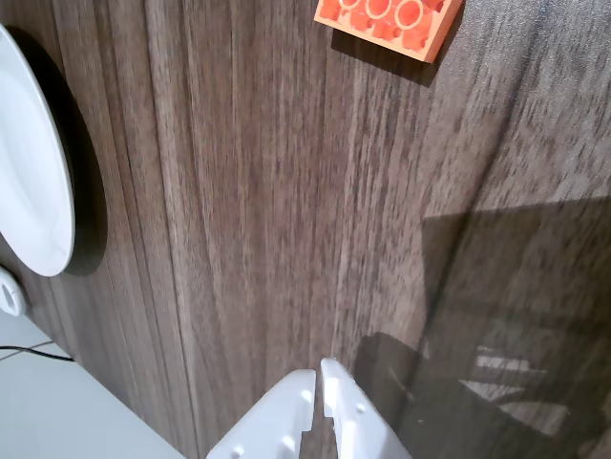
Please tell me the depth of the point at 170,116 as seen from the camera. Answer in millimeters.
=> 169
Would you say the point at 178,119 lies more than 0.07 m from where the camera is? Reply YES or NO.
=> YES
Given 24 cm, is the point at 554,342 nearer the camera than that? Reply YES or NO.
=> YES
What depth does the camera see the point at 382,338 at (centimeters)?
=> 13.6
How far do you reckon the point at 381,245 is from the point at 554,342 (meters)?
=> 0.059
